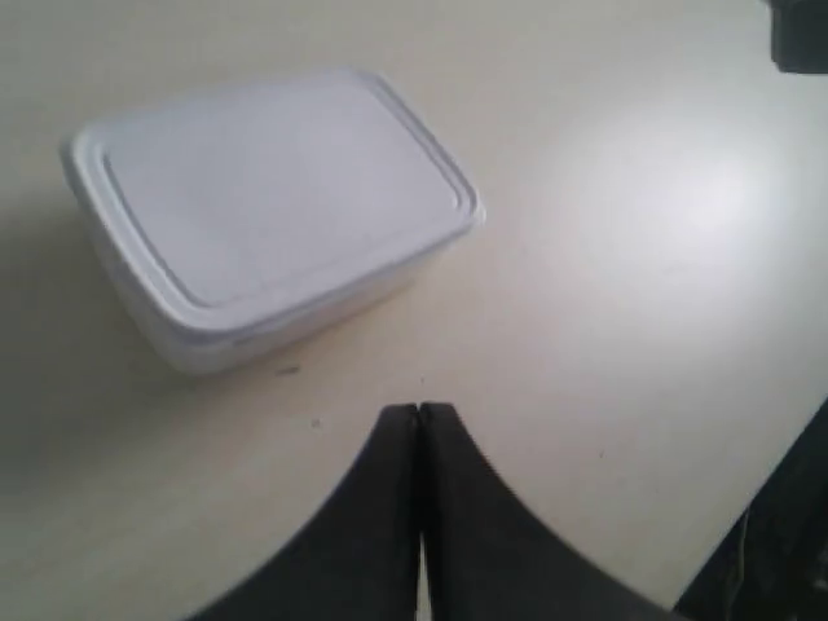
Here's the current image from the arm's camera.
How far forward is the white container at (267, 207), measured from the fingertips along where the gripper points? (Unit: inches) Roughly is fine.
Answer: 8
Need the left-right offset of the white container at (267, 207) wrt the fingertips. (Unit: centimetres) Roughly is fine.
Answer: left by 7
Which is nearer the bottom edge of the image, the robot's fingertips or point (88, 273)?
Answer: the robot's fingertips
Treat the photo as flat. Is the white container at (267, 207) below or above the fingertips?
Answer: above
